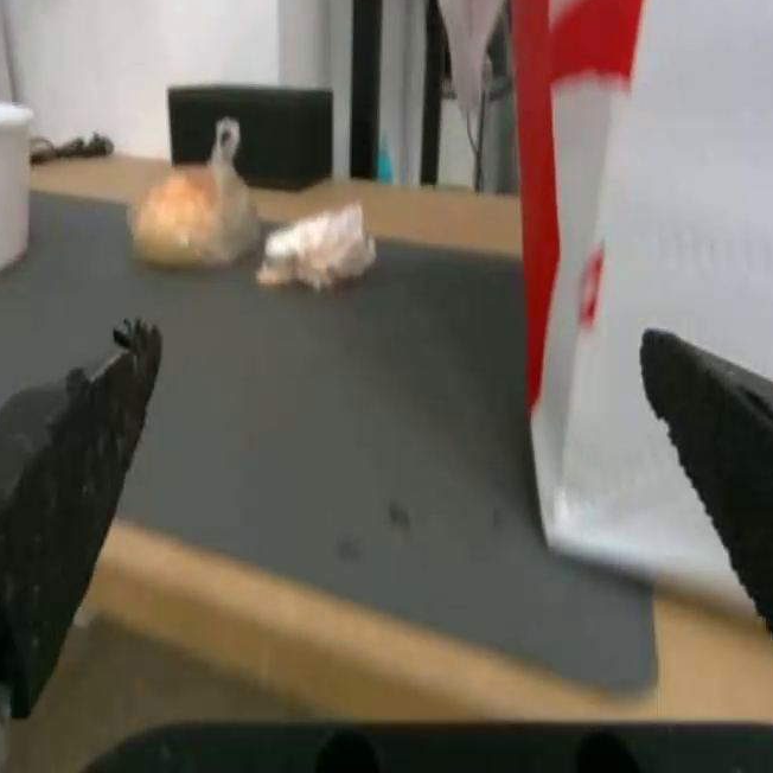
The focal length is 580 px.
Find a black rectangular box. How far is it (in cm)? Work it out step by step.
Pixel: (283, 122)
Endpoints: (171, 137), (332, 137)
Apparent size = 332 - 171 = 161 px
Actual size ≈ 22.6 cm
Depth = focal length * actual size / apparent size = 580 * 22.6 / 161 = 81.4 cm
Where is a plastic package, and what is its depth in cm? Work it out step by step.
Pixel: (197, 219)
Endpoints: (131, 210), (247, 186)
Apparent size = sqrt((247 - 131)^2 + (210 - 186)^2) = 118 px
Actual size ≈ 9.9 cm
Depth = focal length * actual size / apparent size = 580 * 9.9 / 118 = 48.7 cm
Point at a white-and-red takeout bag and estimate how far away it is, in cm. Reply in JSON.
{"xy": [719, 71], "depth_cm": 17.2}
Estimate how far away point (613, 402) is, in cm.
20.8
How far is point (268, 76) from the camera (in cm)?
87.4
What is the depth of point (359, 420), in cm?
31.6
